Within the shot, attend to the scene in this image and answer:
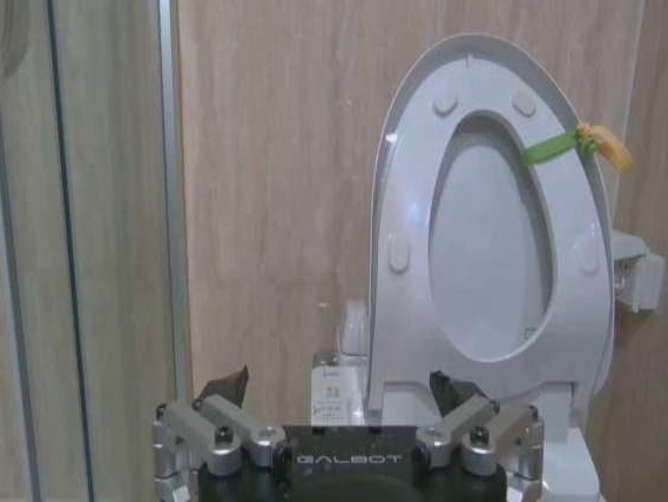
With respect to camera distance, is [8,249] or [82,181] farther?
[82,181]

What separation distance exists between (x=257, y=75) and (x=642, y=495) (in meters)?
1.16

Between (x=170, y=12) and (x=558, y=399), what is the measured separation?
94.3 cm

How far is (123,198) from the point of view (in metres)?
0.72

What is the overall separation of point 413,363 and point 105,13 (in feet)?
2.24

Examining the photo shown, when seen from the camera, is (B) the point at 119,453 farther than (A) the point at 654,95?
No

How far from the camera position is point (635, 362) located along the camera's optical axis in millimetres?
908

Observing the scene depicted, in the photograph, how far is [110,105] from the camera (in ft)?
2.19

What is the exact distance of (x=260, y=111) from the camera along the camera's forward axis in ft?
2.90

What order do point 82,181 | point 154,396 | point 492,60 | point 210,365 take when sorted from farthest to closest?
point 210,365, point 154,396, point 492,60, point 82,181

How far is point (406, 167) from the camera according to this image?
0.61 m

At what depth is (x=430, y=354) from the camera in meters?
0.60

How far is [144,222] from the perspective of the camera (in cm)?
80.2

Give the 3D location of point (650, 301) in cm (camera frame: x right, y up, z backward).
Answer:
(70.7, -8.5, -85.4)

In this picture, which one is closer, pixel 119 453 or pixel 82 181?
pixel 82 181

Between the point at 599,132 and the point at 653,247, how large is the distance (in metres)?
0.43

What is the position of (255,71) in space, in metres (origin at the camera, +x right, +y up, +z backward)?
(-0.181, 0.308, -0.871)

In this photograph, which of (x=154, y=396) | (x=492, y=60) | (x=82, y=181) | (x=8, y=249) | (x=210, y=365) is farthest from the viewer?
(x=210, y=365)

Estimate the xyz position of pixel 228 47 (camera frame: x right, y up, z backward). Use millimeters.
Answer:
(-240, 345, -862)

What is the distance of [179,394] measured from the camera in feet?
3.04

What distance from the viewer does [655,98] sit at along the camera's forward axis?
0.87 meters

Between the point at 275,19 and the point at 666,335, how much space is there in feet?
3.29

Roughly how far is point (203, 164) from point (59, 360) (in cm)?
46.1
